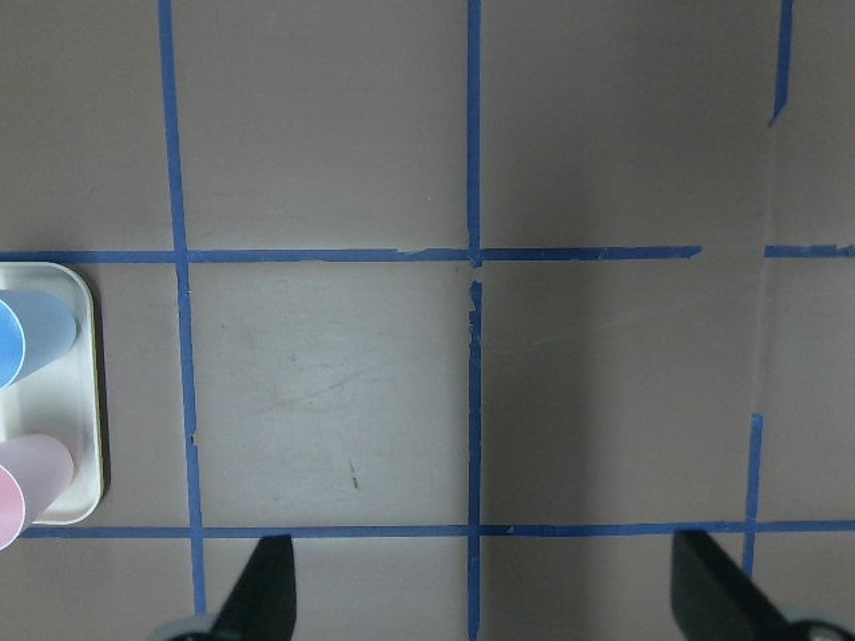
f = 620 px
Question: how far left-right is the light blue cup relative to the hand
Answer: left 300 millimeters

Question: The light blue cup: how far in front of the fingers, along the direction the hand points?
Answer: 289 millimeters

